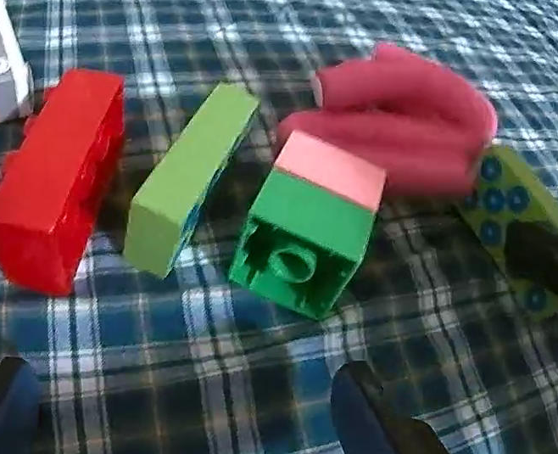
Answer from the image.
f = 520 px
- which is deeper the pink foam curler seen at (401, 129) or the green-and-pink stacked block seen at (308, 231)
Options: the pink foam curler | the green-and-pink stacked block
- the pink foam curler
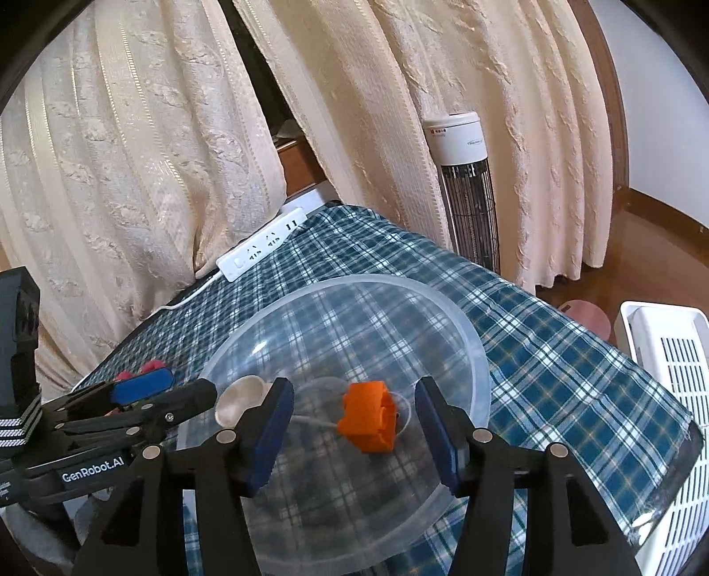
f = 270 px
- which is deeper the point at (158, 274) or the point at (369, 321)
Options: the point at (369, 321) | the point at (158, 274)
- the point at (158, 274)
